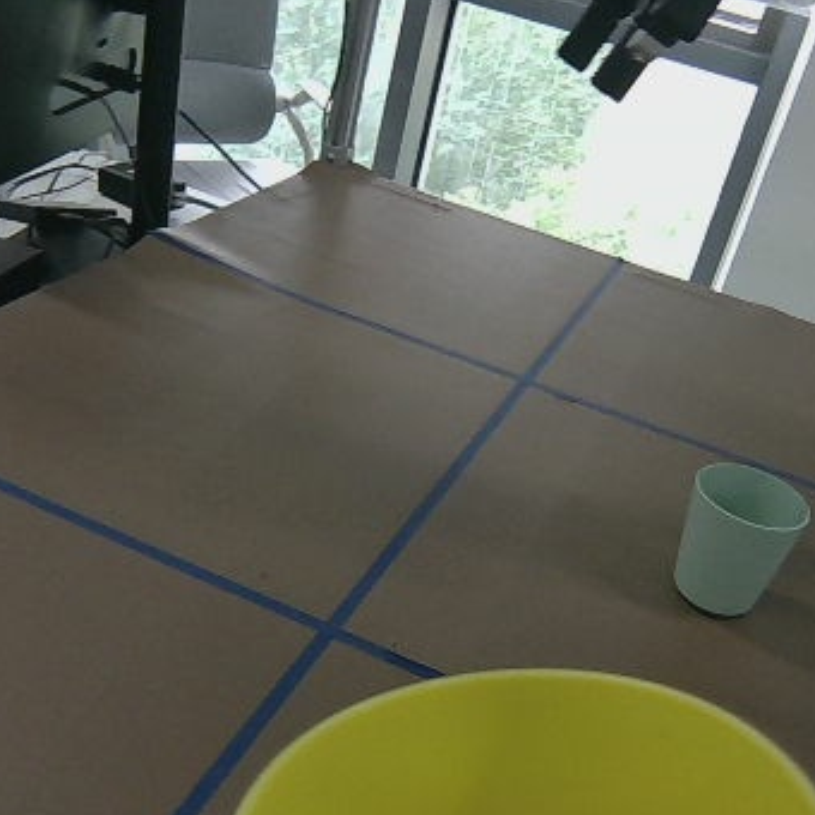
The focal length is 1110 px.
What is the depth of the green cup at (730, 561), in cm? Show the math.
Real size ≈ 10.5 cm
Endpoints: (713, 615), (761, 471)
Size in pixels = √((761 - 713)² + (615 - 471)²) = 152 px
Distance = focal length · real size / size in pixels = 1110 · 10.5 / 152 = 76.7 cm
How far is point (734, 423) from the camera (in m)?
1.024
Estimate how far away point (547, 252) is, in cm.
130.0
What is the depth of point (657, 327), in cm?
117.9
